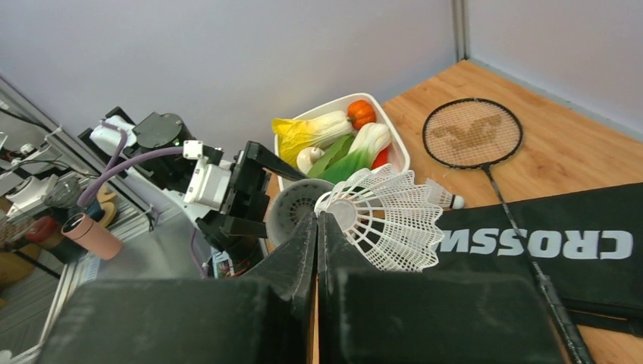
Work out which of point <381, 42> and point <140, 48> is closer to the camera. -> Looks like point <140, 48>.
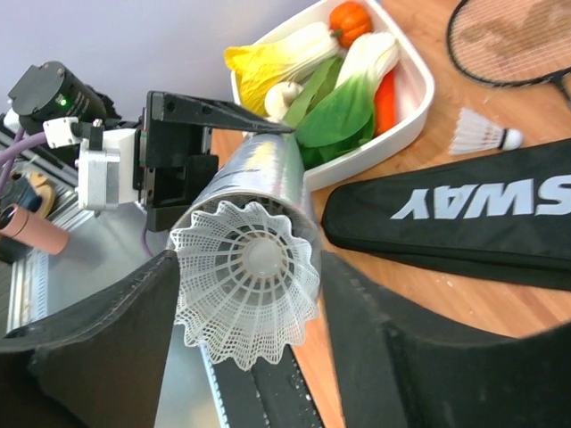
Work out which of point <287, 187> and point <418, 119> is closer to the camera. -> Looks like point <287, 187>.
